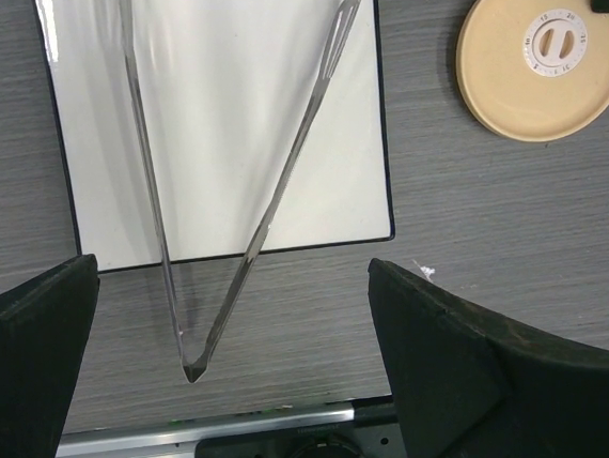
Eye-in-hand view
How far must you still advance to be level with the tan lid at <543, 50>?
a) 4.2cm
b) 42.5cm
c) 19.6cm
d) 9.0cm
c

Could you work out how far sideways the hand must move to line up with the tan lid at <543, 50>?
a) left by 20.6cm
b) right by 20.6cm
b

